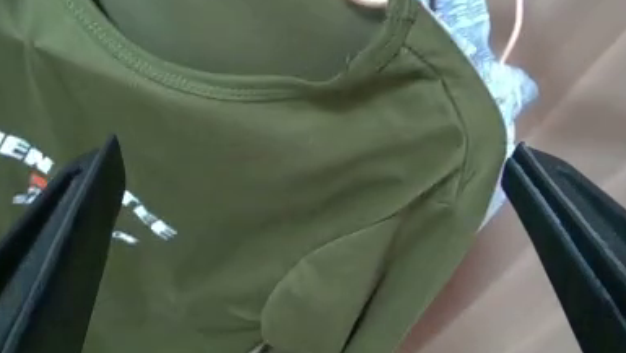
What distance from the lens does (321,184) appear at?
24.2 centimetres

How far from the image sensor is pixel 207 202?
26.3cm

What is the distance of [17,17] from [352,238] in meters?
0.189

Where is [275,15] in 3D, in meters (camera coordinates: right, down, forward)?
(-0.015, -0.065, 0.214)

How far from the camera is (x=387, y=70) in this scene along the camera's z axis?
0.208 metres

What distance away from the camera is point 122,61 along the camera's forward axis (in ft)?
0.756

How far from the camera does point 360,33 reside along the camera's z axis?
0.208m

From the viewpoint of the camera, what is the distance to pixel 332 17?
0.679 feet

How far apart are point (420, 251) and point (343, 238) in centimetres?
3.7

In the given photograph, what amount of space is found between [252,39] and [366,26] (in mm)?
49

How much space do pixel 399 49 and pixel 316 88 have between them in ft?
0.116

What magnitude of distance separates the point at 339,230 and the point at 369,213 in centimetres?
1.9

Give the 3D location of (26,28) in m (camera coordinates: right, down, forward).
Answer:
(-0.132, -0.069, 0.237)

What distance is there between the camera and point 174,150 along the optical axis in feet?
0.809

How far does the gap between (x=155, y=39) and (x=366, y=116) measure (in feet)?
0.335

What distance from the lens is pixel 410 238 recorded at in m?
0.256

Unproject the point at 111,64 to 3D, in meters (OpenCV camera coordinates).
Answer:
(-0.090, -0.050, 0.231)

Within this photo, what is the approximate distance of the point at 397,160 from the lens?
0.229 m
